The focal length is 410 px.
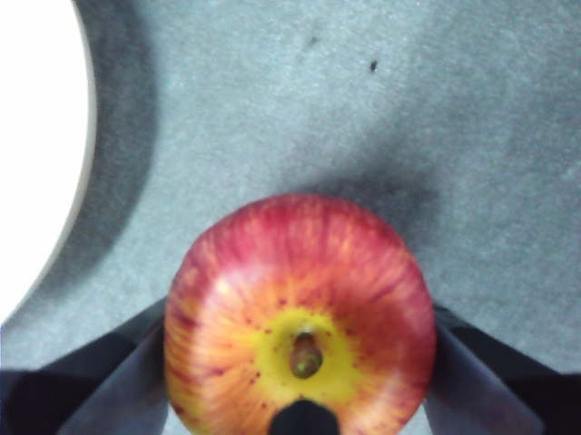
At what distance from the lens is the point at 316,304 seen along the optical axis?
0.311 ft

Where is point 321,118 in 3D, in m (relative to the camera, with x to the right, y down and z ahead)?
(0.009, -0.037, 0.154)

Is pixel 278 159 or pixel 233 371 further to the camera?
pixel 278 159

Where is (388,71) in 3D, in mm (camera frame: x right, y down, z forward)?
(34, -54, 152)

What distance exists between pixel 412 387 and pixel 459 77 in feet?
0.36

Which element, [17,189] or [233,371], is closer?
[233,371]

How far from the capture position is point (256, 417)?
0.316ft

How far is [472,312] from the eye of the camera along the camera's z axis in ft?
0.48

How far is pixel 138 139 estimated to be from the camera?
0.16 m

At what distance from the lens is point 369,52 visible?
0.15m

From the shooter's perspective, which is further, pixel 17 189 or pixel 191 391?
pixel 17 189

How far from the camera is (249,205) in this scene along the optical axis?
0.11 meters

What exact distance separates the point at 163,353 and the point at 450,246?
0.10 meters

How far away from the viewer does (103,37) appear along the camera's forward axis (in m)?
0.16

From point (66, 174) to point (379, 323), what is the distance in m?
0.12

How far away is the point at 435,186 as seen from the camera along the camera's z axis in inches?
5.91

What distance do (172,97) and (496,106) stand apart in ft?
0.40

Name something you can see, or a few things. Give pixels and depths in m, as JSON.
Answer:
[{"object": "apple", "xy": [300, 317], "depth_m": 0.095}]
